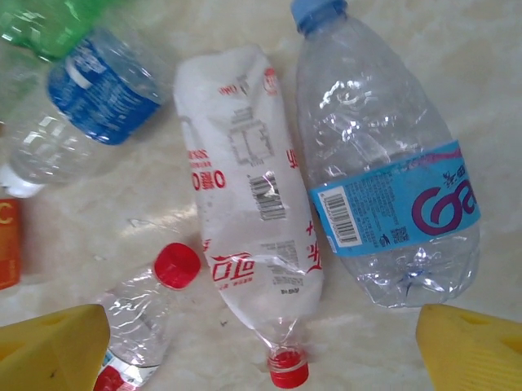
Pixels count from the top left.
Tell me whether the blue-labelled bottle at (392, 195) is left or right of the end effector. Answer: right
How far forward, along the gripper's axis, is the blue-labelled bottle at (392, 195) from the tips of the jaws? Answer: approximately 9.3cm
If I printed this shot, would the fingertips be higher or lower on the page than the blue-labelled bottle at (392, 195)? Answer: lower
